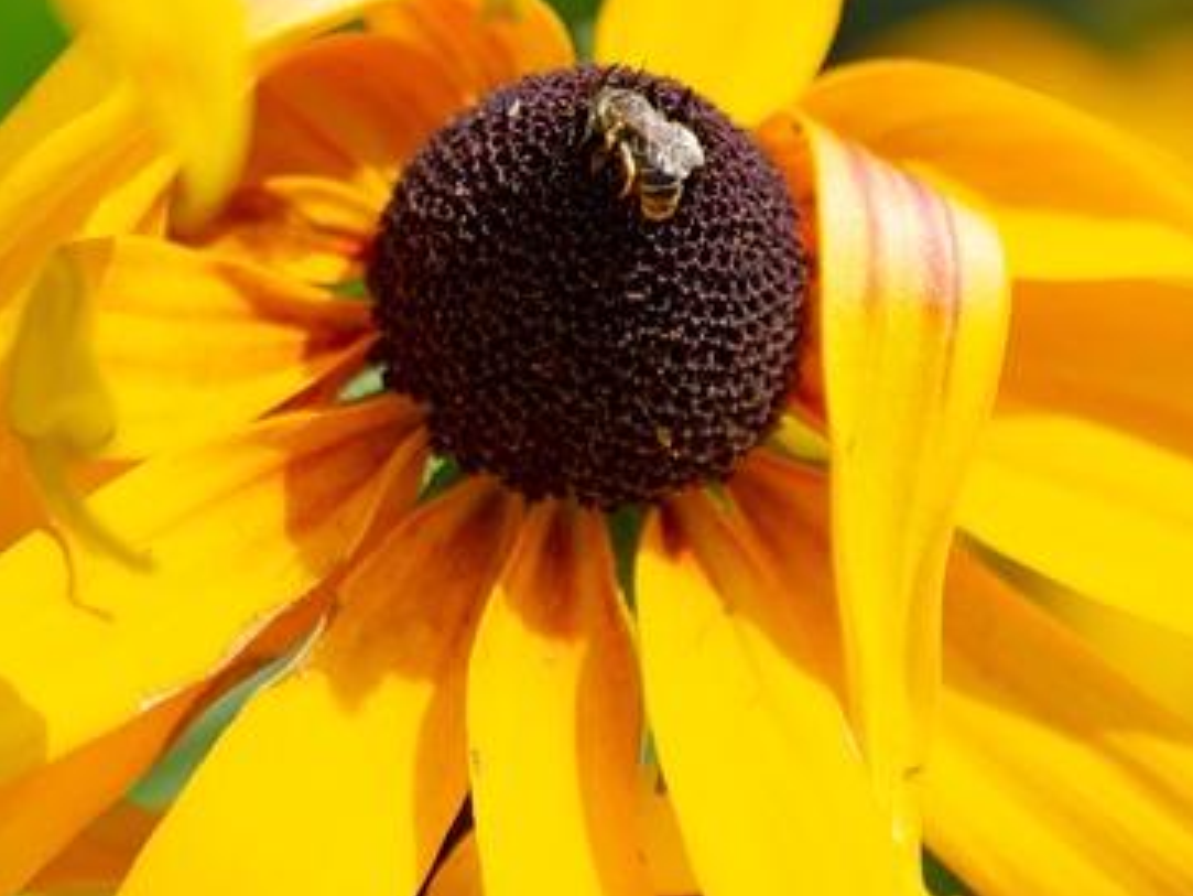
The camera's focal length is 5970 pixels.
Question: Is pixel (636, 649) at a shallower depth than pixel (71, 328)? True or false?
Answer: False

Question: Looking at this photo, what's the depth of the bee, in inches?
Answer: 9.3 inches

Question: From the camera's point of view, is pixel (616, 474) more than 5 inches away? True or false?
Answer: True

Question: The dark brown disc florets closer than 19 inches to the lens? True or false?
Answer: True

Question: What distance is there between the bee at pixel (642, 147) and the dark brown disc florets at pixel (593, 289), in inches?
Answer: 0.3 inches

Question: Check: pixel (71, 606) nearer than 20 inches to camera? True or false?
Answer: True

